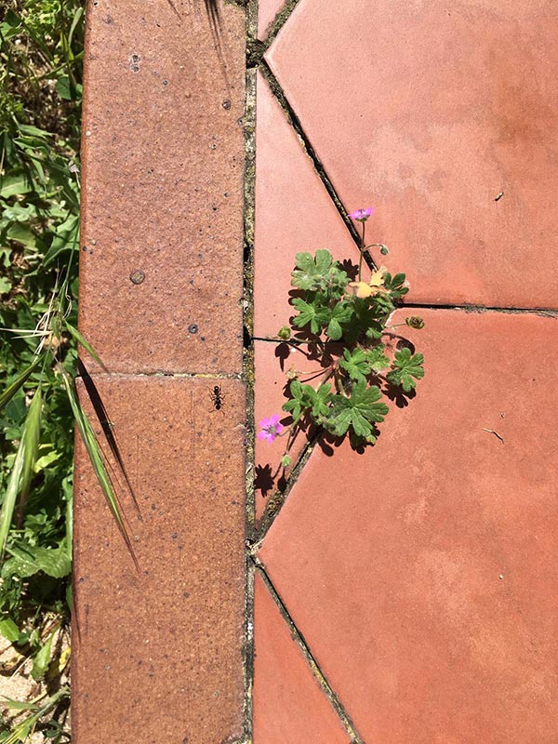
<question>Can you estimate how wide the weed growing in crack actually is?</question>
<answer>63 millimetres</answer>
<question>To grasp the grass blade at [96, 458], what opening width is needed?</question>
<answer>5 millimetres</answer>
<question>What's the end-to-end length of the grass blade at [96, 458]?</question>
<answer>82 millimetres</answer>
<question>how big is the weed growing in crack lengthwise</question>
<answer>100 millimetres</answer>
<question>How far is the flower stem at [362, 253] from where the picture was taken?</question>
<answer>406 millimetres</answer>
